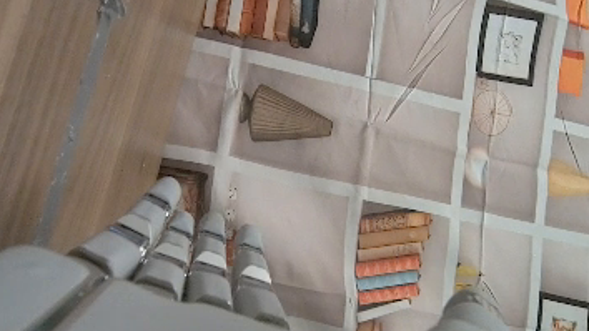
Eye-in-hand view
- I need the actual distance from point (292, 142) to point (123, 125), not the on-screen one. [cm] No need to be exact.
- Close to 26 cm.
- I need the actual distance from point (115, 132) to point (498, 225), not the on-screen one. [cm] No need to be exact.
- Close to 54 cm.
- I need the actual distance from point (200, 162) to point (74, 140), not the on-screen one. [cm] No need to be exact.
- Close to 27 cm.
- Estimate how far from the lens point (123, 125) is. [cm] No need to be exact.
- Estimated at 31 cm.
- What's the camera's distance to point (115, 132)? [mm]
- 298 mm or so.
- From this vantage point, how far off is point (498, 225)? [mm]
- Roughly 576 mm.
